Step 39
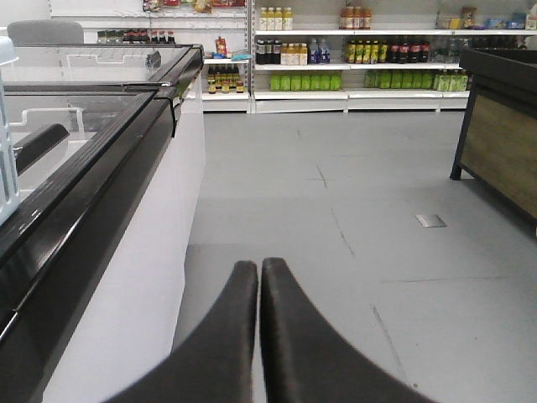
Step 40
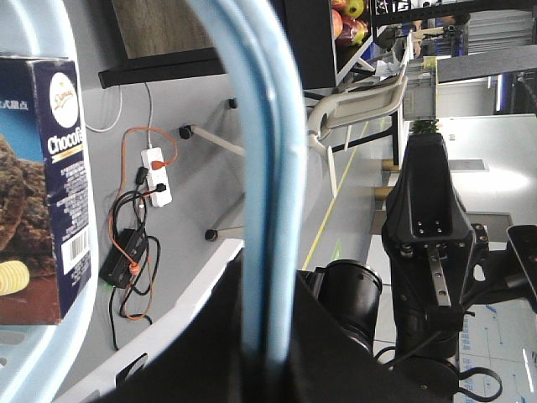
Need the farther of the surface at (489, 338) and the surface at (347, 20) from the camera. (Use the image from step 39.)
The surface at (347, 20)
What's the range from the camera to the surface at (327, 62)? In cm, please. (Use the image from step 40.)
About 99 cm
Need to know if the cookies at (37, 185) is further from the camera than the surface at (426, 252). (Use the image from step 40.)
No
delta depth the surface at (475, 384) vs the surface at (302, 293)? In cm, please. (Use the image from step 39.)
About 112 cm
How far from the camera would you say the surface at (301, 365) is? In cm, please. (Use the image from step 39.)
About 7 cm
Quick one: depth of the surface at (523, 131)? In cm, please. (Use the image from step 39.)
About 192 cm
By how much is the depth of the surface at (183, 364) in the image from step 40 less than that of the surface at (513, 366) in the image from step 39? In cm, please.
120 cm
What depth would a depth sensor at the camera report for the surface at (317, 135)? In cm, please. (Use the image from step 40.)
About 159 cm
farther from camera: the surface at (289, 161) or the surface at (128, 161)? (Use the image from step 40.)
The surface at (128, 161)
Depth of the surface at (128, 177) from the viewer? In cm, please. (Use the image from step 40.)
About 145 cm
